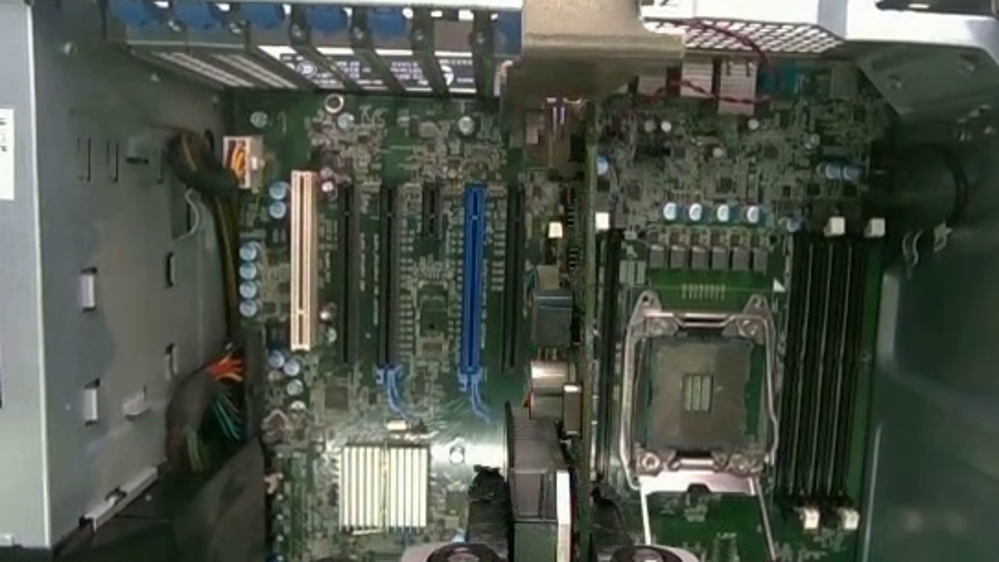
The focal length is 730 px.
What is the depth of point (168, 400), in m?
0.30
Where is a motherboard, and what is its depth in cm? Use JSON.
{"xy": [421, 303], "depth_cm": 35.9}
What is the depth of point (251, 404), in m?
0.34
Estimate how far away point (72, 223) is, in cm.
22.7
